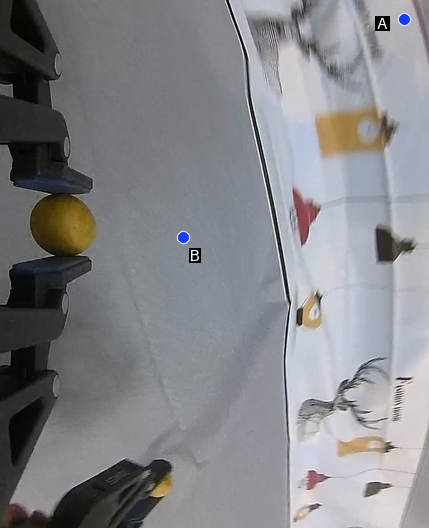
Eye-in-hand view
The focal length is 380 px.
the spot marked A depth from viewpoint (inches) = 13.7
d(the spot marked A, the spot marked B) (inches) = 15.0
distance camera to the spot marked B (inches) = 15.3
